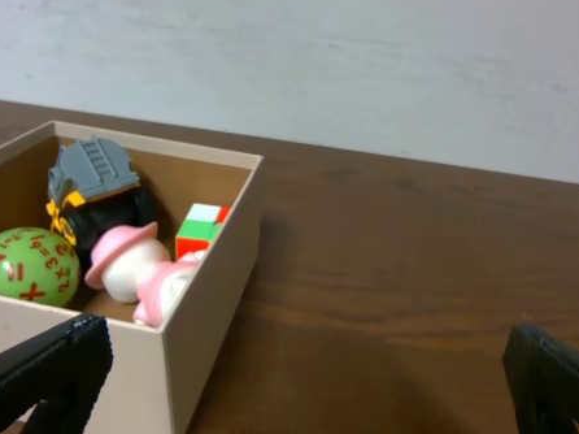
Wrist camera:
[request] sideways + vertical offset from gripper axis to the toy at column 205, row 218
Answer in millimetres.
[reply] 78 mm to the left and 80 mm down
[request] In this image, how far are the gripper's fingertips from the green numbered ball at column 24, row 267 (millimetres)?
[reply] 233 mm
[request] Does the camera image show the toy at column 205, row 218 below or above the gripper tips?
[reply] above
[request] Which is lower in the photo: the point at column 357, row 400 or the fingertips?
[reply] the point at column 357, row 400
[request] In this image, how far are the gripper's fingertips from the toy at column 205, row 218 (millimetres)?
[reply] 248 mm
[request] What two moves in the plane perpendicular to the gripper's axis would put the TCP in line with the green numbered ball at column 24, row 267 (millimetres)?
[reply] 171 mm to the left and 72 mm down
